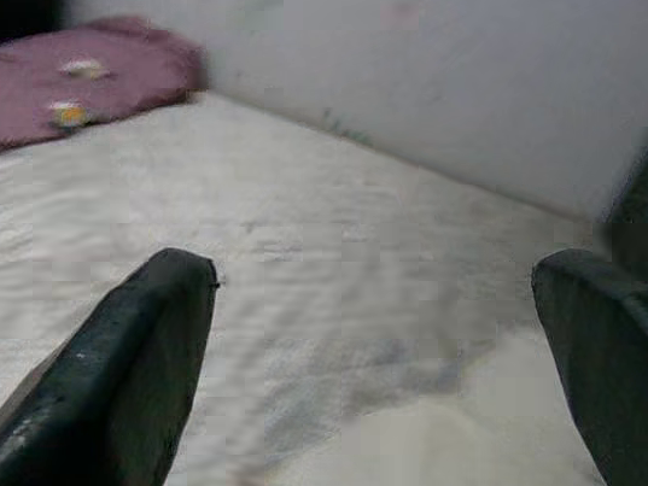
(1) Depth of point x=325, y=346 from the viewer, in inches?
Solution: 27.9 in.
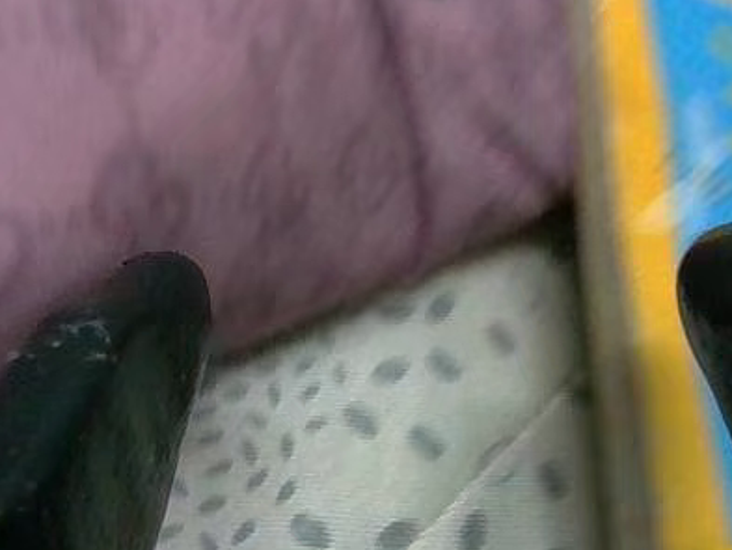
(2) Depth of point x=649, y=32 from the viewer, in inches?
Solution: 6.9 in.
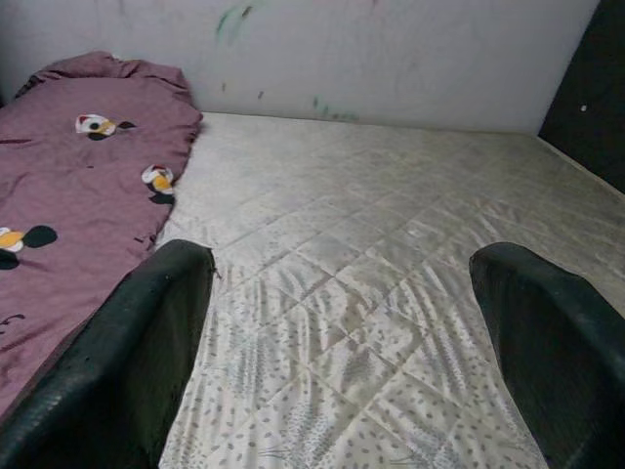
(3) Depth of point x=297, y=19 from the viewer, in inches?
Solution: 46.9 in.
